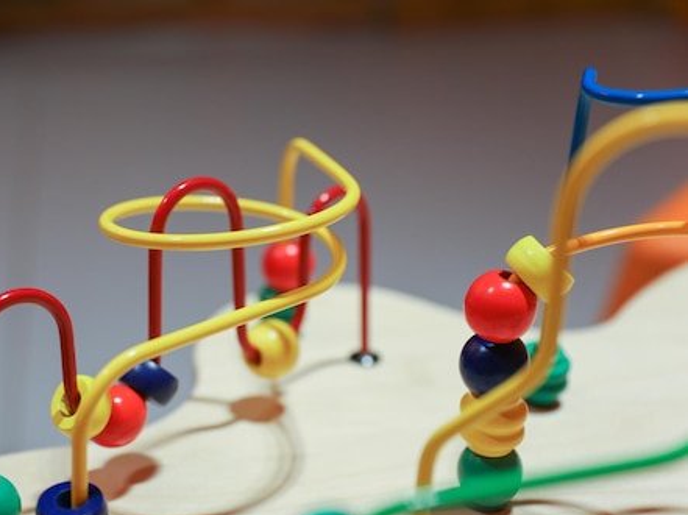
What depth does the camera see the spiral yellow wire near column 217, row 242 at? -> Its depth is about 0.678 m.
